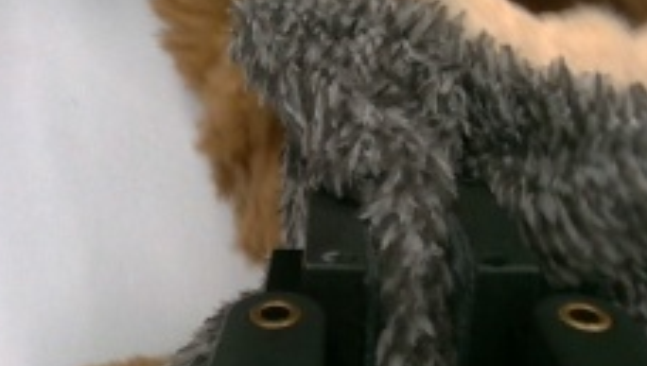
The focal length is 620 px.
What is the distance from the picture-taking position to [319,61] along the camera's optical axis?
4.24 inches

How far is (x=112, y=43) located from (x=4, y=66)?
0.037m

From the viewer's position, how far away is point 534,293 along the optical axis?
0.073 meters

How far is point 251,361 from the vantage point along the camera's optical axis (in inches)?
2.48

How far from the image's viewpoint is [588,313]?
70mm

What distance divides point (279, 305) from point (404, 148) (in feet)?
0.104

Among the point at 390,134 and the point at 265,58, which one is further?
the point at 265,58

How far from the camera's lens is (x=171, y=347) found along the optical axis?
179mm

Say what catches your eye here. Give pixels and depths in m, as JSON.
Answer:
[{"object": "grey garment", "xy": [526, 157], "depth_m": 0.100}]

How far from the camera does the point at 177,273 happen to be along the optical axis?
0.624 feet

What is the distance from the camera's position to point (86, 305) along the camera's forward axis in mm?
182

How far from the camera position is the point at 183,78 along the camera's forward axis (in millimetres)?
224

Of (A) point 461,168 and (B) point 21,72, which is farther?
(B) point 21,72

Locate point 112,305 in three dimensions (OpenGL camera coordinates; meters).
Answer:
(-0.062, -0.036, -0.183)

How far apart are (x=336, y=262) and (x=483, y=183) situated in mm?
33

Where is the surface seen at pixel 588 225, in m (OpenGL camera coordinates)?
(0.040, -0.006, -0.092)

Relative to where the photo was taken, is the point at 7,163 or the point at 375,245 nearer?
the point at 375,245

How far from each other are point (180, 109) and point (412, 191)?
0.148 m
